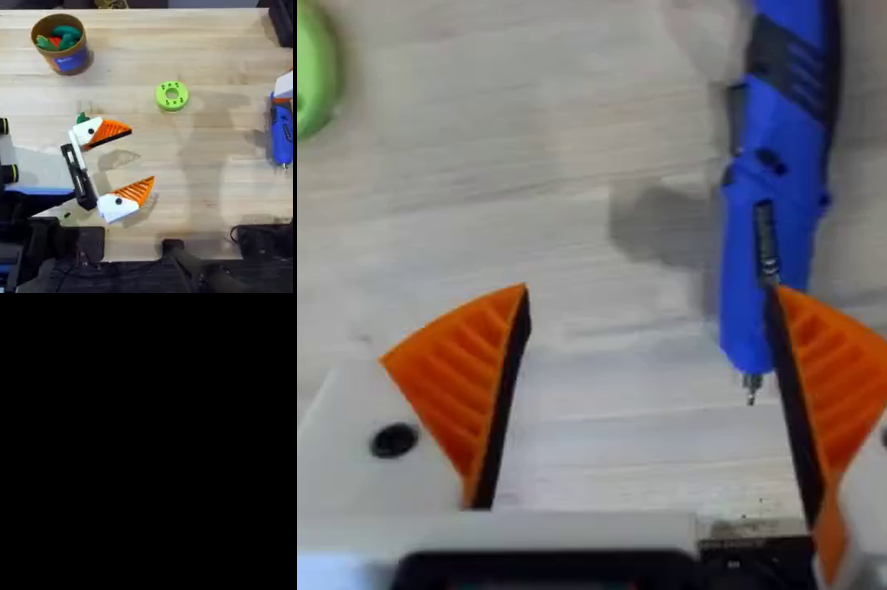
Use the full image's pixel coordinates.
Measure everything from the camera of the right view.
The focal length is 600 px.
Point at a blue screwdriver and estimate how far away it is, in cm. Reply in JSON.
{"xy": [781, 150], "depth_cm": 28.5}
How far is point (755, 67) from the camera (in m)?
0.283
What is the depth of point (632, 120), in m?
0.328
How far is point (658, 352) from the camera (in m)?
0.367
